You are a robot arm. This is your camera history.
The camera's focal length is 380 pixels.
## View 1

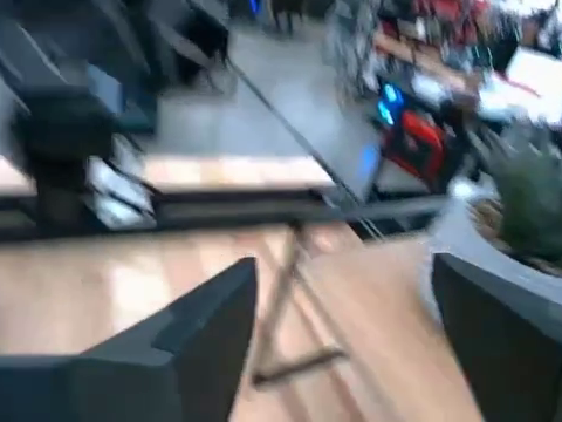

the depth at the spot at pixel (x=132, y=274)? Estimated at 0.382 metres.
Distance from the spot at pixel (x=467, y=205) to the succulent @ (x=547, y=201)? That's roughly 0.038 metres.
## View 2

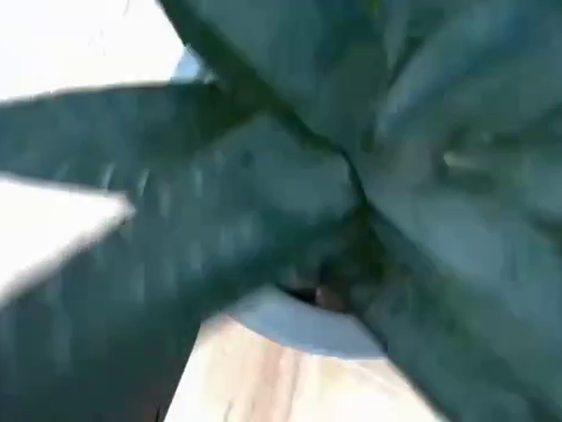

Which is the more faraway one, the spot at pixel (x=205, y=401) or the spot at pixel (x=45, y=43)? My answer is the spot at pixel (x=45, y=43).
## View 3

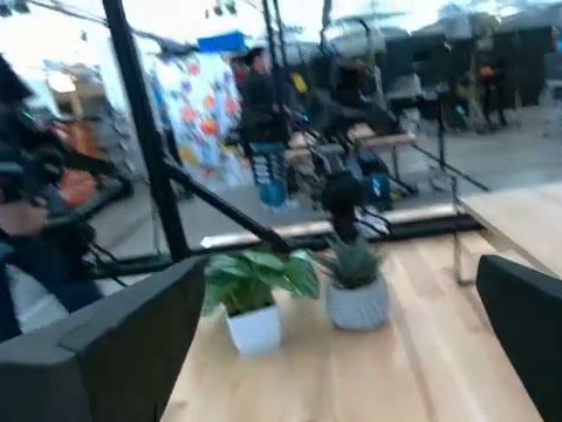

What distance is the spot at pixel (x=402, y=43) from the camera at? Roughly 3.362 metres.
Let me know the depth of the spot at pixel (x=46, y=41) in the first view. It's about 0.219 metres away.
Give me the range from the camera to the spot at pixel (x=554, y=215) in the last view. Somewhere near 0.436 metres.
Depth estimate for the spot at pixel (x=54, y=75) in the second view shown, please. The depth is 0.196 metres.
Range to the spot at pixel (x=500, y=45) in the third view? Maybe 3.658 metres.
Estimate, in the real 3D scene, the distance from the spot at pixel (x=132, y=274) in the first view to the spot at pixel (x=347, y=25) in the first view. Roughly 3.003 metres in a straight line.
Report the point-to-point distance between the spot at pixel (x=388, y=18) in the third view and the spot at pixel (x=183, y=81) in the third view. Roughly 2.012 metres in a straight line.
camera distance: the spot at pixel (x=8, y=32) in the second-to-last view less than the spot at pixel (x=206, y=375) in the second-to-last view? No
